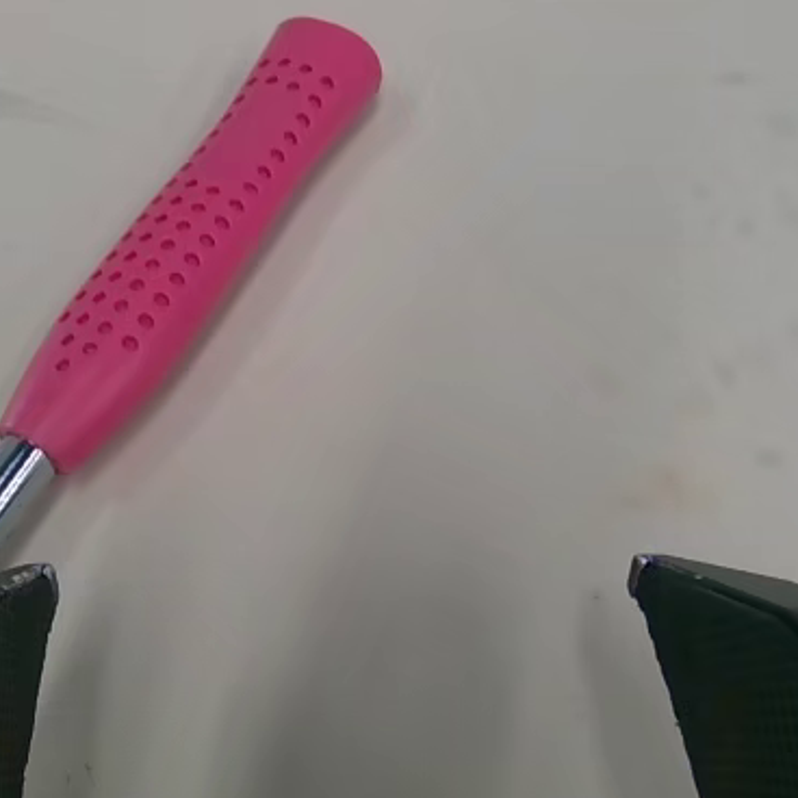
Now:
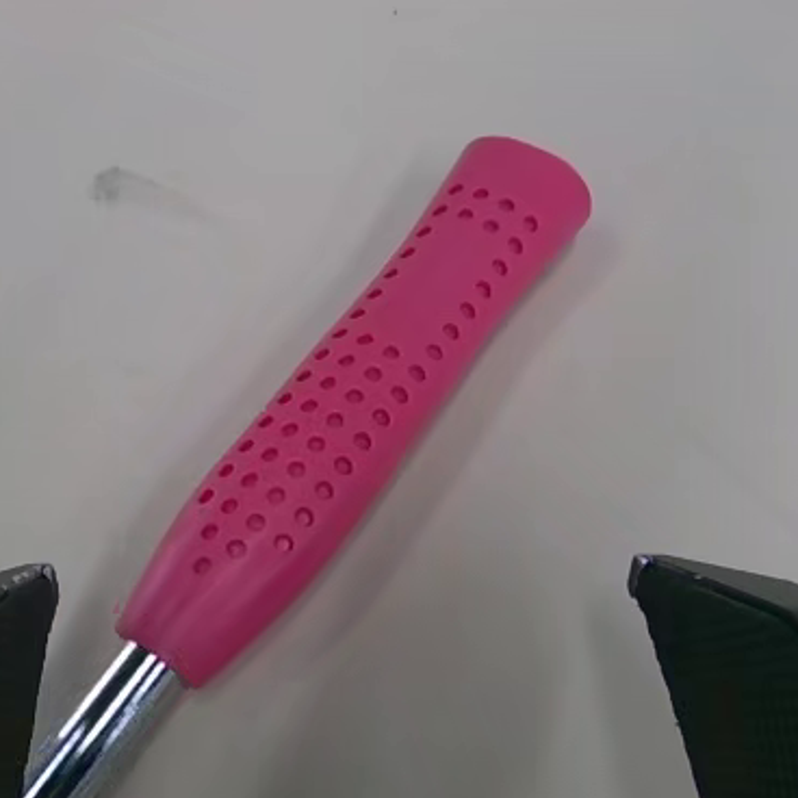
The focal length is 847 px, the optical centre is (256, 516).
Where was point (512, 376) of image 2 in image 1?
[327, 215]
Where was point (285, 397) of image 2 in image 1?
[127, 235]
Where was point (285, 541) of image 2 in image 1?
[131, 341]
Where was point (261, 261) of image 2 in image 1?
[112, 150]
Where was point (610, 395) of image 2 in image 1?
[408, 221]
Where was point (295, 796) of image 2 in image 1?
[158, 547]
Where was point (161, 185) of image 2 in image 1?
[23, 99]
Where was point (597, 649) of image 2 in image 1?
[400, 409]
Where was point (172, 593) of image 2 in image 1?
[40, 392]
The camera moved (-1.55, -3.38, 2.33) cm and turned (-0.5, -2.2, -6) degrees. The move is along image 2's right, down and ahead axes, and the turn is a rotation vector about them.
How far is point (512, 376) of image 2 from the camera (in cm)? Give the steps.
Match in image 1: (327, 215)
Lens distortion: small
With the camera's turn undone = (327, 215) rotated by (0.5, 2.2, 6) degrees = (392, 216)
Parallax in y = 216 − 376 = -160 px
Pixels from centre = 216 − 516 = -300 px
Depth = (focal length × move down − pixels from centre × move ahead) / parallax = (847 × (-3.38) − (-300) × 2.33) / (-160) = (-2862.86 − (-699)) / (-160) = -2163.86 / (-160) = 13.5 cm
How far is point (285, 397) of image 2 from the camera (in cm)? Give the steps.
Match in image 1: (127, 235)
Lens distortion: small
With the camera's turn undone = (127, 235) rotated by (0.5, 2.2, 6) degrees = (190, 218)
Parallax in y = 218 − 397 = -179 px
Pixels from centre = 218 − 516 = -298 px
Depth = (focal length × move down − pixels from centre × move ahead) / parallax = (847 × (-3.38) − (-298) × 2.33) / (-179) = (-2862.86 − (-694.34)) / (-179) = -2168.52 / (-179) = 12.1 cm
